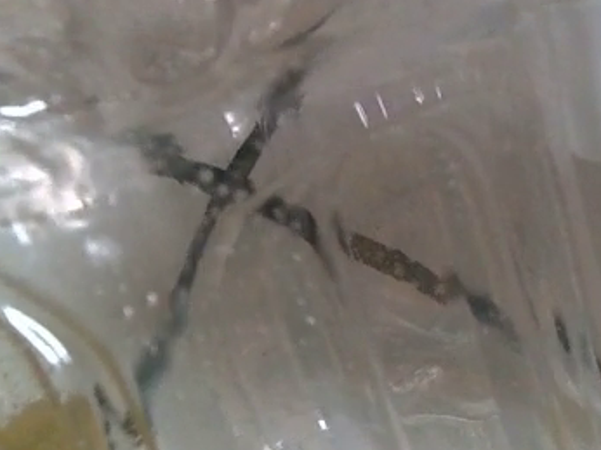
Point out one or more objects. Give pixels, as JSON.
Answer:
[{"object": "clear bottle", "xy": [318, 275]}]

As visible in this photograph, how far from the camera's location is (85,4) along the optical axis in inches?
3.45

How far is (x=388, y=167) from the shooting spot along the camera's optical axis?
9.1 centimetres

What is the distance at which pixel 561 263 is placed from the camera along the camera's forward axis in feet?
0.32

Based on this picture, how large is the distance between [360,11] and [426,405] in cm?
5.3

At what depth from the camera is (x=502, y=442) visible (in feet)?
0.30

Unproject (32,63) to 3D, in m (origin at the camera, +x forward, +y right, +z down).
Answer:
(0.089, -0.034, -0.021)

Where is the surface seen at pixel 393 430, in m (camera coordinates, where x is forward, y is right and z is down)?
(0.093, 0.013, 0.027)

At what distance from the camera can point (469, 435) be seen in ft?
0.31

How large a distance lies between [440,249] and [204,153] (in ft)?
0.11

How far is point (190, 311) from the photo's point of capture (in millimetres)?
92

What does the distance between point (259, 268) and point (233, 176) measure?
0.042 feet

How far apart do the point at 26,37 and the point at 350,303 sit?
55 millimetres

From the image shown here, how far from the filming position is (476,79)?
0.09 metres

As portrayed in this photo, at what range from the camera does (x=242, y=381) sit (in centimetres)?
9.2
